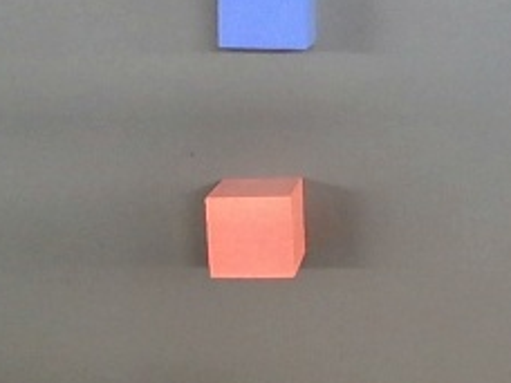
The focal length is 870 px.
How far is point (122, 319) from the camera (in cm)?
70.2
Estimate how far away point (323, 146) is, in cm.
66.5
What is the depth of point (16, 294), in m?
0.70
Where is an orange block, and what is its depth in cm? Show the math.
Position in the image: (254, 213)
Edge pixels: (208, 229), (304, 226)
Apparent size = √((304 − 208)² + (229 − 226)²) = 96 px
True size ≈ 6.9 cm
Distance from the camera = focal length × true size ÷ apparent size = 870 × 6.9 ÷ 96 = 62.5 cm
